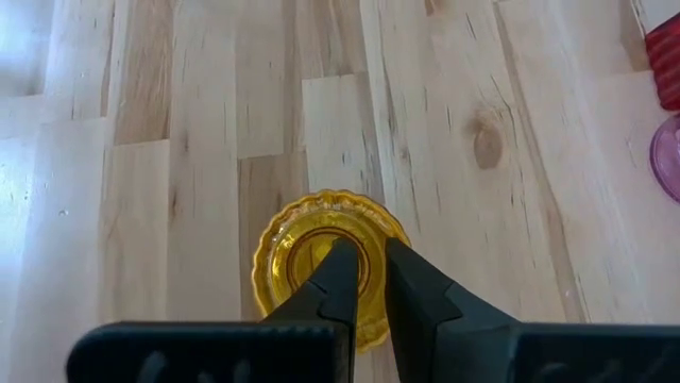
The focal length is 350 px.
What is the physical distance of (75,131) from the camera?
0.22m

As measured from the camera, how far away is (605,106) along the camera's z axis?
209 mm

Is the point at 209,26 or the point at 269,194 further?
the point at 209,26

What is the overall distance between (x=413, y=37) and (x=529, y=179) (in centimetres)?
11.6

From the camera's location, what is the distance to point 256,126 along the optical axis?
8.55 inches

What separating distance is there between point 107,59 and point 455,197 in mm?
247

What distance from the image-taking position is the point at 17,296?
20.0 cm

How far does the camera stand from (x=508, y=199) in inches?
7.87

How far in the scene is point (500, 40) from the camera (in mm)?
222

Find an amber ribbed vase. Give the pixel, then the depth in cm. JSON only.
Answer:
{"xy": [277, 265], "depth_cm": 11.9}

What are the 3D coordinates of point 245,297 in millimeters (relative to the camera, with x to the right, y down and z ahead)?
(-55, 59, 195)

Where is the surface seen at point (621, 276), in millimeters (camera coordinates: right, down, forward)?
(154, 45, 188)

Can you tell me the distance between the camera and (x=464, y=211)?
0.655ft

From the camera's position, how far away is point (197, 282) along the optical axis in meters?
0.20

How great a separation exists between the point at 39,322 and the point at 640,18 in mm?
413

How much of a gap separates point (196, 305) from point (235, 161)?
0.287 feet

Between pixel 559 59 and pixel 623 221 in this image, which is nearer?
pixel 623 221

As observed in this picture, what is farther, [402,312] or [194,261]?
[194,261]
